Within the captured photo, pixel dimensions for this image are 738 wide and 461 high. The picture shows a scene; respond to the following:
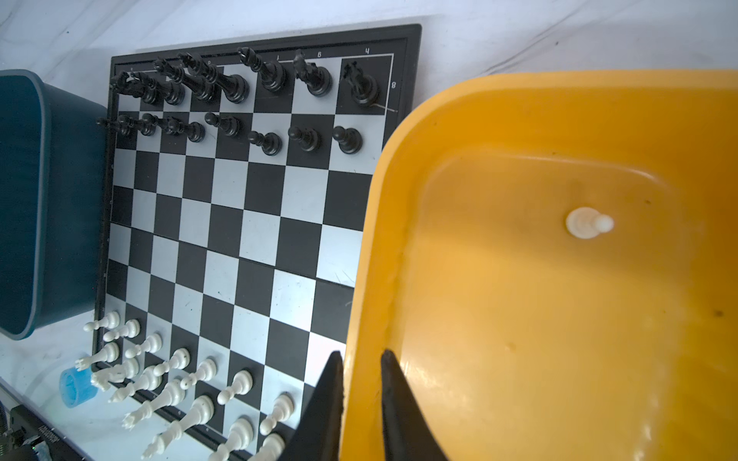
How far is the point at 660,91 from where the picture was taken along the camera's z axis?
0.283ft

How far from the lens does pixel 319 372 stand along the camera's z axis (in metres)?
0.182

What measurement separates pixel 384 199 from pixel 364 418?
123 mm

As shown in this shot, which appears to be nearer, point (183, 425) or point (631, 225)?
point (631, 225)

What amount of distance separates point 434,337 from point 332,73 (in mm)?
180

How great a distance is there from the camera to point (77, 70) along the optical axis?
0.327 metres

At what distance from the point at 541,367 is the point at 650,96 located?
0.439 ft

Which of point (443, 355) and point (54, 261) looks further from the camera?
point (54, 261)

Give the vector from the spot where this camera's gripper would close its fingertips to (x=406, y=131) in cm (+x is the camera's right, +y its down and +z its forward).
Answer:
(2.2, -8.6, 1.9)

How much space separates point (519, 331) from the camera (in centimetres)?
15.2

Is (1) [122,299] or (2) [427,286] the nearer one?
(2) [427,286]

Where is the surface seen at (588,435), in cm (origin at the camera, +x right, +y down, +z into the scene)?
(12.5, 11.1, 14.1)

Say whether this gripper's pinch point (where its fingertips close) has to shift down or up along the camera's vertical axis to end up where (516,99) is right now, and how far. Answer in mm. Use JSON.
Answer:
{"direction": "up", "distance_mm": 96}

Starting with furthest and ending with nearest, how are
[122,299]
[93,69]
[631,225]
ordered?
1. [93,69]
2. [122,299]
3. [631,225]

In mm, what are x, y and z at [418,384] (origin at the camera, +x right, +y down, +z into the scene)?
(40, 104, 173)

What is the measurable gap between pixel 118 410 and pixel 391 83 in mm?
445

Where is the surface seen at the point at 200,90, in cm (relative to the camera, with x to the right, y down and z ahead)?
(-12.8, -9.6, 20.8)

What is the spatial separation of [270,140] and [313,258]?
0.084m

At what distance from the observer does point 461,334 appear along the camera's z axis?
16.3 cm

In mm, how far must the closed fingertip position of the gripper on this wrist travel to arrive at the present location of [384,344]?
78

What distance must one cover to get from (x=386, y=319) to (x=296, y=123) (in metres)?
0.141

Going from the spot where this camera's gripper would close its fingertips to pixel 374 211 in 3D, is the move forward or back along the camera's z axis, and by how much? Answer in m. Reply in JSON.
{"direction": "forward", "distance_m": 0.025}

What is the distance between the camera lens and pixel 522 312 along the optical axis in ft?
0.496

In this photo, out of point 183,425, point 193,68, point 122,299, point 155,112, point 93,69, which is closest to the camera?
point 193,68

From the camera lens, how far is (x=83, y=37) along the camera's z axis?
12.65 inches

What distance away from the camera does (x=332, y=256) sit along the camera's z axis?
7.00 inches

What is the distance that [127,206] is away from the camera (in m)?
0.259
